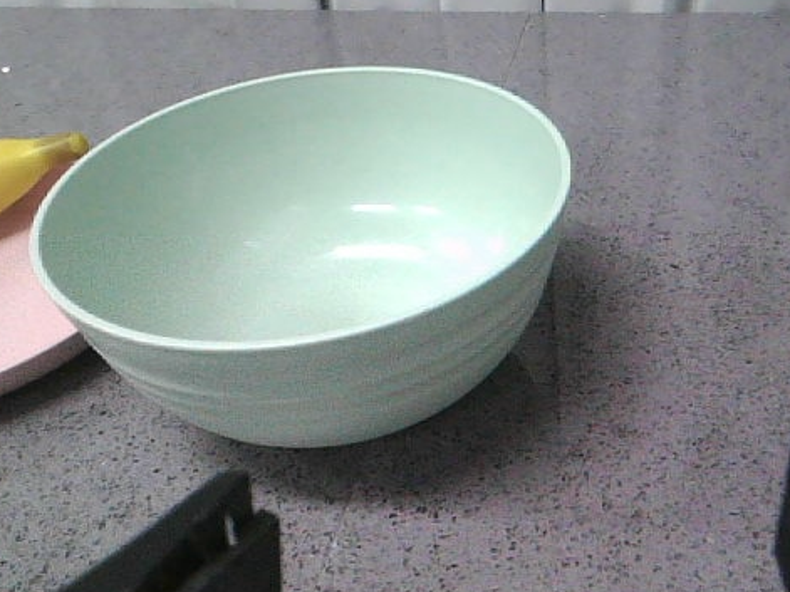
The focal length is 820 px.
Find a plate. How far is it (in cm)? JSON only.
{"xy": [25, 337], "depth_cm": 39.2}
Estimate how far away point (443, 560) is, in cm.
29.2
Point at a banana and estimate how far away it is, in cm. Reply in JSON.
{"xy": [10, 165], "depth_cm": 45.0}
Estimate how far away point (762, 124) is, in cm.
53.3
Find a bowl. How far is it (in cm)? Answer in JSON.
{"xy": [307, 254], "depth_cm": 40.5}
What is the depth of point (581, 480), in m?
0.316
